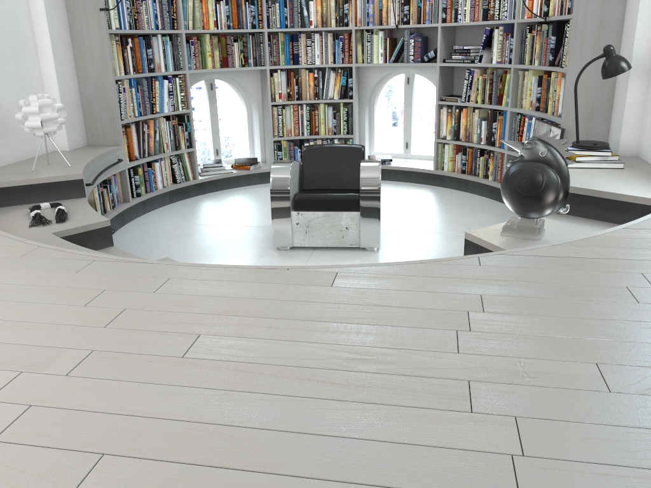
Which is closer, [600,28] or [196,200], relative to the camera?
[600,28]

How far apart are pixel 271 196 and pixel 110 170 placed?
5.11 ft

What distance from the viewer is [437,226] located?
15.7 feet

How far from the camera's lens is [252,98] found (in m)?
6.48

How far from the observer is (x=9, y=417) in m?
1.34

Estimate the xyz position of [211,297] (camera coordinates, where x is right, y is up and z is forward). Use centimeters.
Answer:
(-39, -24, 194)

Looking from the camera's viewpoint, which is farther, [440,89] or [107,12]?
[440,89]

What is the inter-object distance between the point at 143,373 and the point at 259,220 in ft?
11.9

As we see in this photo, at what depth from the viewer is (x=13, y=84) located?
169 inches

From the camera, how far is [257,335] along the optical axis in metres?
1.68

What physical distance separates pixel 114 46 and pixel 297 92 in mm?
2058

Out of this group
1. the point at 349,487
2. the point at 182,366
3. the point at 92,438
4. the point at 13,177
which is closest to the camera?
the point at 349,487

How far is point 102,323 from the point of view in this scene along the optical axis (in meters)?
1.78

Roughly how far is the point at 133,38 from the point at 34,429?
14.8ft

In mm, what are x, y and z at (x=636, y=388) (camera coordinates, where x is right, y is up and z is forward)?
(764, -397, 1384)

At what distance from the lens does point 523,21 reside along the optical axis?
4.81 m

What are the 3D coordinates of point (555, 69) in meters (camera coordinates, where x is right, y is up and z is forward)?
(1.79, 1.23, 4.40)

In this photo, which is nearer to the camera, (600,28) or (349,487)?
(349,487)

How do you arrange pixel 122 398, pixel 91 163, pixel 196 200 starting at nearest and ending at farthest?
pixel 122 398 → pixel 91 163 → pixel 196 200

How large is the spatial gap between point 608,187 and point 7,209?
3748 millimetres

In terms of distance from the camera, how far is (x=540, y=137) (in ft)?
9.23

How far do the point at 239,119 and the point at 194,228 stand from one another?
21.0 m

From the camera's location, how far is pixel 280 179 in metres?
4.17
